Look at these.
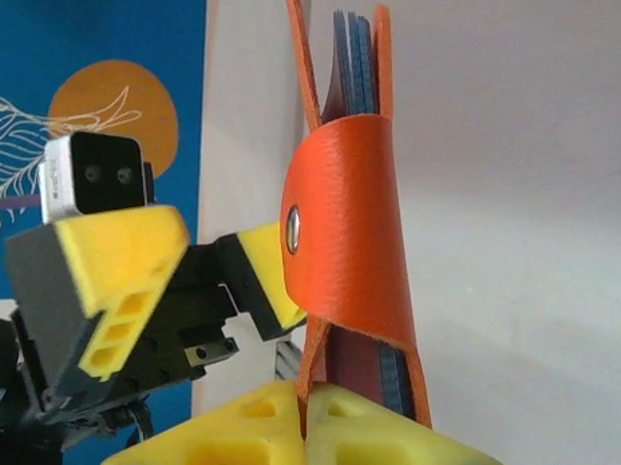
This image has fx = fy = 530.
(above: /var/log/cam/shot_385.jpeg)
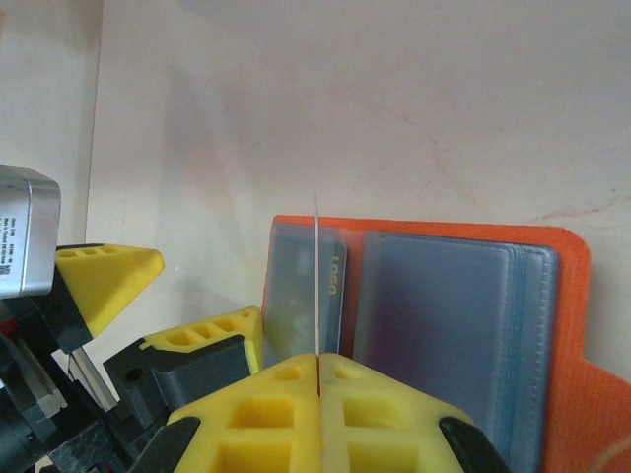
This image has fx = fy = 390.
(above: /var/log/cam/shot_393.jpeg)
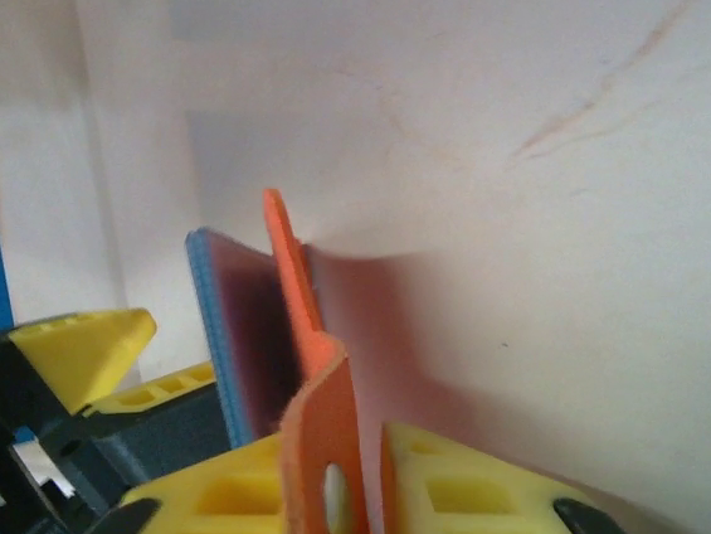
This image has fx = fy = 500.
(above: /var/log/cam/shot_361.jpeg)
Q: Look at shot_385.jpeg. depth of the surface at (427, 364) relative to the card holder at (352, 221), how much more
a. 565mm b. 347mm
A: b
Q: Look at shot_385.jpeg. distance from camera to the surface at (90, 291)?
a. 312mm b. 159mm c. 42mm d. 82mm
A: b
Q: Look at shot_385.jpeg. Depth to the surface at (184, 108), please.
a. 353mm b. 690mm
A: b
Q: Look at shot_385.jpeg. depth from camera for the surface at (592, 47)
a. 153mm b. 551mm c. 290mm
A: c
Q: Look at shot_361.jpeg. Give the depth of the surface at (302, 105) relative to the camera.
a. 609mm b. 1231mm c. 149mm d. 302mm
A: c
